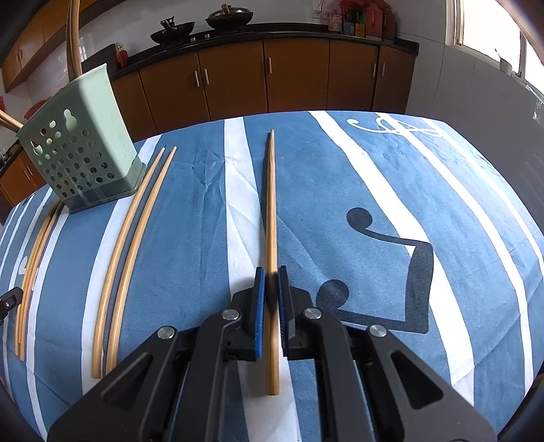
Operator: Please report the distance between the lens and the spot at pixel x=223, y=240.
A. 6.0 in B. 39.4 in C. 21.1 in D. 11.2 in
Robot: A
Operator: Compared with the spot at pixel x=398, y=249, is the spot at pixel x=382, y=310 closer to the camera?
A. Yes B. No
Robot: A
Operator: How far away does the spot at pixel x=312, y=160 sit from the point where this was shot?
A. 3.8 in B. 39.7 in C. 18.2 in D. 8.3 in
Robot: D
Operator: How far from the spot at pixel x=312, y=160 is the spot at pixel x=270, y=313?
A. 12.4 in B. 6.2 in
Robot: B
Operator: From where this photo was taken, how far away is the spot at pixel x=161, y=279?
A. 5.2 in B. 2.5 in
Robot: A
Operator: How far off is the spot at pixel x=382, y=310 from the spot at pixel x=212, y=310?
A. 24.0 in B. 7.5 in C. 4.2 in D. 13.4 in
Robot: C
Operator: Is the spot at pixel x=270, y=313 out past 2 in from the camera?
A. No B. Yes
Robot: B
